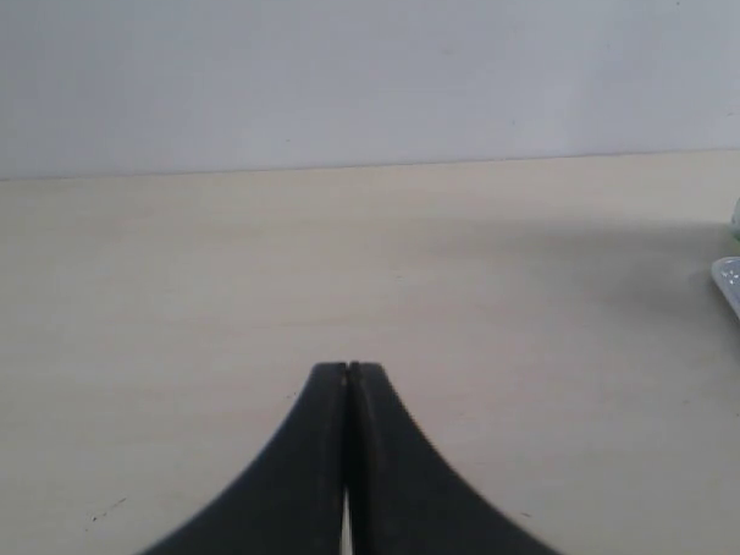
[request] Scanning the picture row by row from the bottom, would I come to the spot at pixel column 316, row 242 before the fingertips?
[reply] No.
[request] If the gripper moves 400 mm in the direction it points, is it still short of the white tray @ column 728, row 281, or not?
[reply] No.
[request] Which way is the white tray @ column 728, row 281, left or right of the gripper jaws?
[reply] The white tray @ column 728, row 281? right.
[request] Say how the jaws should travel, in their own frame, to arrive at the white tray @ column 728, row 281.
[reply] The gripper should go 285 mm right, 112 mm down and 318 mm forward.
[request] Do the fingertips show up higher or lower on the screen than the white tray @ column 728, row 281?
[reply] The fingertips are lower in the picture.
